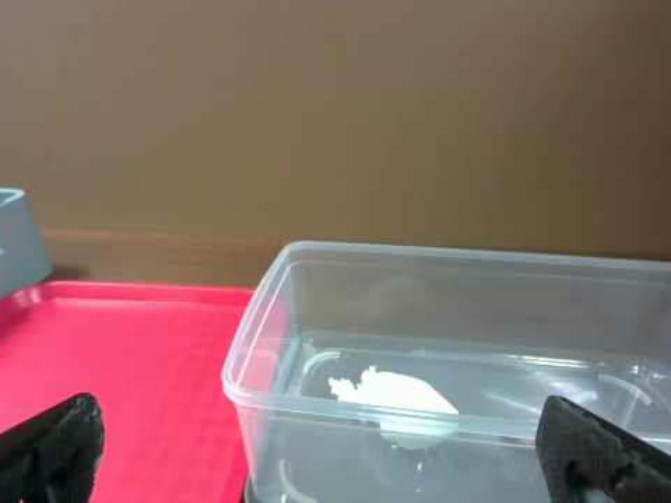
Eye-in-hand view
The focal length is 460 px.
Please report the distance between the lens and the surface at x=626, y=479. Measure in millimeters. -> 70
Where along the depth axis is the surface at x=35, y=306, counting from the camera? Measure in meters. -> 0.460
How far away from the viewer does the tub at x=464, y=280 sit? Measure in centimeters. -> 36.1
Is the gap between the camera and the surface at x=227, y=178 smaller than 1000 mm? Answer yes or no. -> yes
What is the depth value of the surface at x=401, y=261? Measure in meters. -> 0.359
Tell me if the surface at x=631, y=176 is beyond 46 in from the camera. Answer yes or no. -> no
